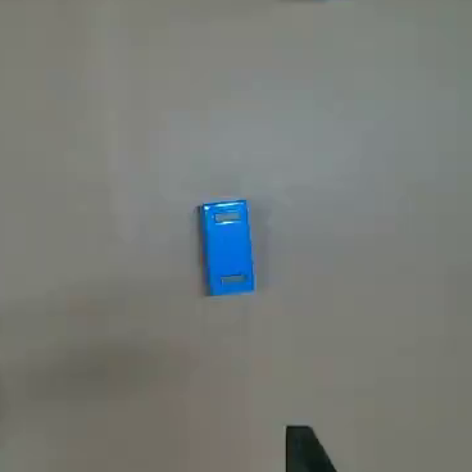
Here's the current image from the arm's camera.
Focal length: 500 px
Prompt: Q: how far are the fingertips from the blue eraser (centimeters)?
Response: 43.7cm

